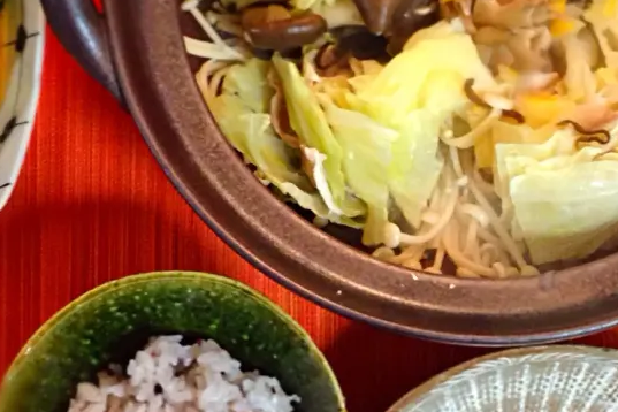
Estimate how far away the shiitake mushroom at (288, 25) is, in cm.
37.1
